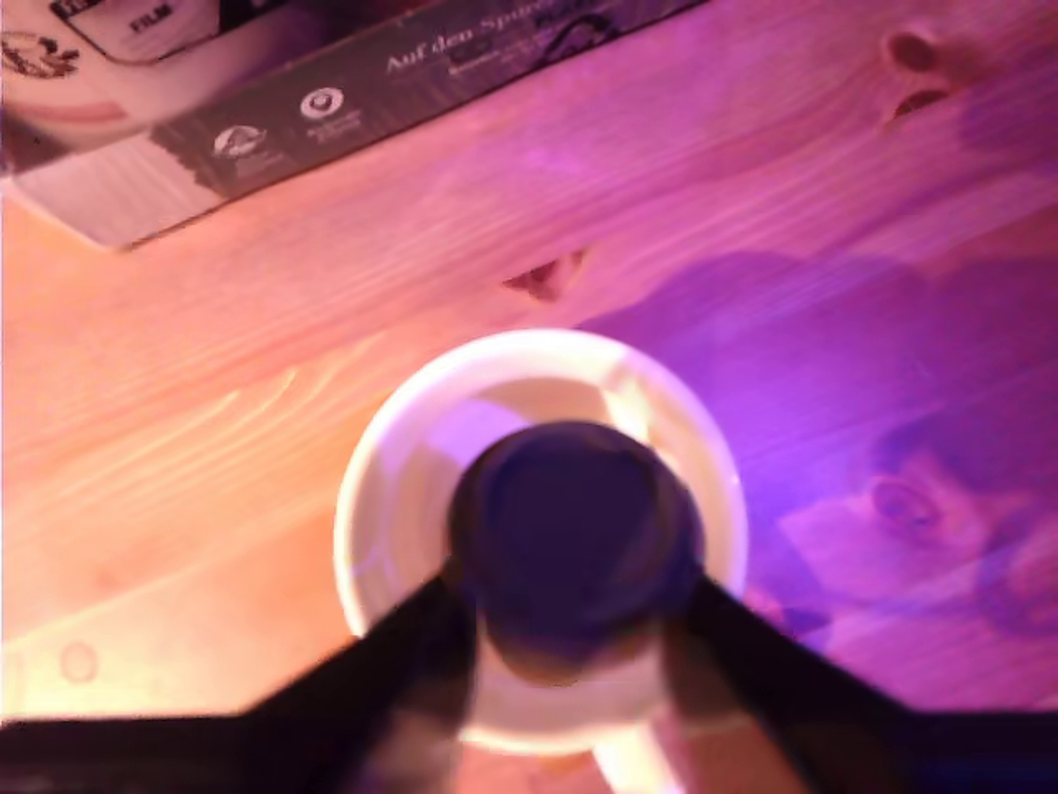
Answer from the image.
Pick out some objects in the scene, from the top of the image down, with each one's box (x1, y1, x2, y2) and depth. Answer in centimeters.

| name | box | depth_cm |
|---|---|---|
| white mug | [2, 0, 326, 149] | 17.1 |
| white mug | [334, 329, 747, 794] | 15.5 |

